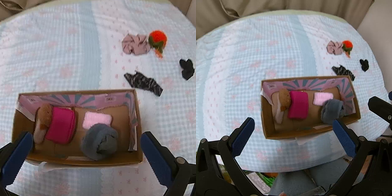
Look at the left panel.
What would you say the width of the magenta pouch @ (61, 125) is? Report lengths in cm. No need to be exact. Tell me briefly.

The magenta pouch @ (61, 125) is approximately 7 centimeters in width.

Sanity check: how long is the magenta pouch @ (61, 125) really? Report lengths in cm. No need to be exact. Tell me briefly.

The maximum extent of the magenta pouch @ (61, 125) is roughly 10 centimeters.

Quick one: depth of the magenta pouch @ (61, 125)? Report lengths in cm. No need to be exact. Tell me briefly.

The camera sees the magenta pouch @ (61, 125) at a depth of 34 centimeters.

